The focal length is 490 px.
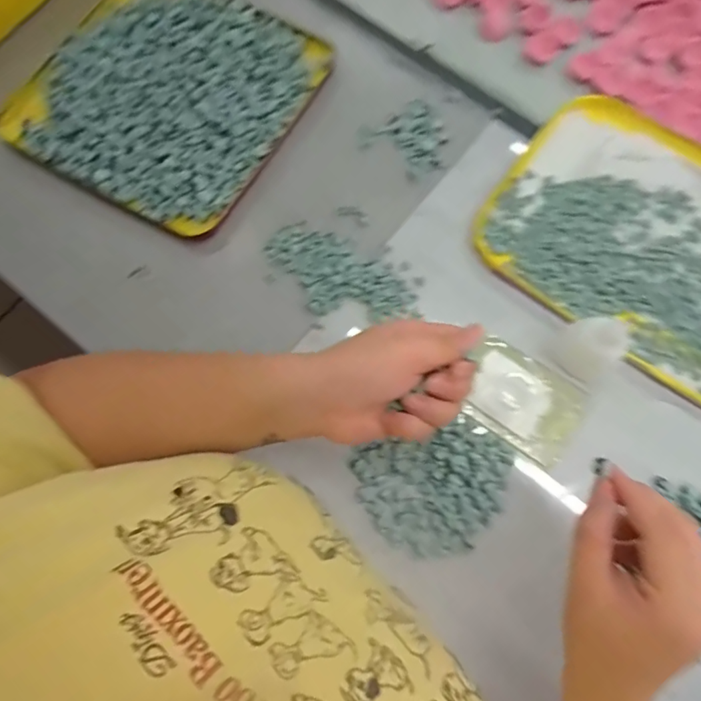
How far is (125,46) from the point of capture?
487 millimetres

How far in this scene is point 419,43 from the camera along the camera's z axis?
0.484 m

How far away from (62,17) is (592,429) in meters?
0.705

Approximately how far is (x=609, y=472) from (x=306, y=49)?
464 millimetres

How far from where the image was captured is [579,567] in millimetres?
255

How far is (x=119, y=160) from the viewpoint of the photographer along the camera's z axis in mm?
458

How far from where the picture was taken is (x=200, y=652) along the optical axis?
8.64 inches

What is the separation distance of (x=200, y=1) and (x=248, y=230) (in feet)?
0.822

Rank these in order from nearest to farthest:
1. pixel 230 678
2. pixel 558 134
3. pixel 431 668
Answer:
pixel 230 678, pixel 431 668, pixel 558 134

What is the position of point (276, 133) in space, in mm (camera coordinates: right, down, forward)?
(-66, -200, 452)

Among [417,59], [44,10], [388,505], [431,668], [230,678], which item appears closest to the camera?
[230,678]

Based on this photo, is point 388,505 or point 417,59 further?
point 417,59

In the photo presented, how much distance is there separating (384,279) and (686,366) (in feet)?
0.861

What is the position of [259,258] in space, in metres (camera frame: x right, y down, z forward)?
(-0.079, -0.083, 0.446)

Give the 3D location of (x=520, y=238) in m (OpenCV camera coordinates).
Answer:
(0.150, -0.098, 0.414)

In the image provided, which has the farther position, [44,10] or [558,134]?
[44,10]

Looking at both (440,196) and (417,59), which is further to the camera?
(417,59)

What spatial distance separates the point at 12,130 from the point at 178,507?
1.433 ft

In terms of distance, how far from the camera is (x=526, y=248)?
1.353 feet

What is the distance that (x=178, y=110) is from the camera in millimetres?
463

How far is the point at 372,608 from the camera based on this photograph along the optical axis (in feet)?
0.917

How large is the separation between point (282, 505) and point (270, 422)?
0.165 feet

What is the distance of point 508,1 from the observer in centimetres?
47.0
